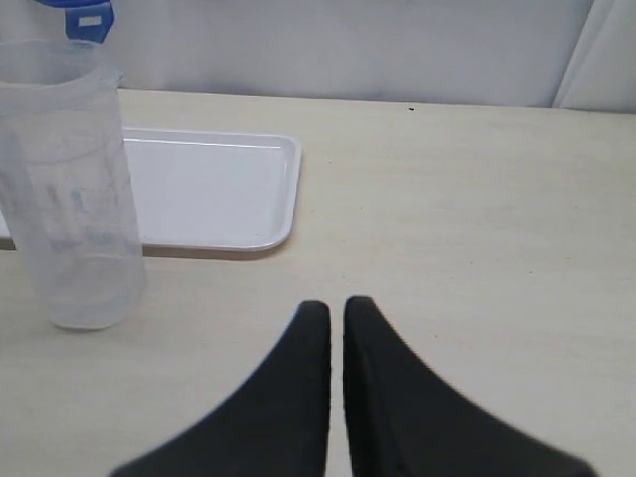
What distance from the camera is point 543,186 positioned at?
55.1 cm

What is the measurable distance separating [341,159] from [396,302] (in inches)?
8.70

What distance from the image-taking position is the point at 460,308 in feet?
1.33

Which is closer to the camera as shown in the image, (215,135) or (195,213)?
(195,213)

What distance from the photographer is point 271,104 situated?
0.69 meters

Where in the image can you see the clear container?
(62, 181)

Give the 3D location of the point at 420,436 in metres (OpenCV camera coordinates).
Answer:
(0.012, 0.023, 0.064)

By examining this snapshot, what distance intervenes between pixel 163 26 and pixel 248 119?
0.514 ft

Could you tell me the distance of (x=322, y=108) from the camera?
2.249ft

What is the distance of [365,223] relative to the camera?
487 millimetres

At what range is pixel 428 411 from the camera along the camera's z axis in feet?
0.23

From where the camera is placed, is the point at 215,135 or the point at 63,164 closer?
the point at 63,164

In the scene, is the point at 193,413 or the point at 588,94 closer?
the point at 193,413

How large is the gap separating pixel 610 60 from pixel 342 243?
1.479 ft

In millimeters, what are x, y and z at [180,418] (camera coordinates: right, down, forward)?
(-82, 106, 325)

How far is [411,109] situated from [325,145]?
0.508ft

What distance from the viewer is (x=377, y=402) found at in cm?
7.5

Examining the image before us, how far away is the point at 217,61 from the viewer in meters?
0.68
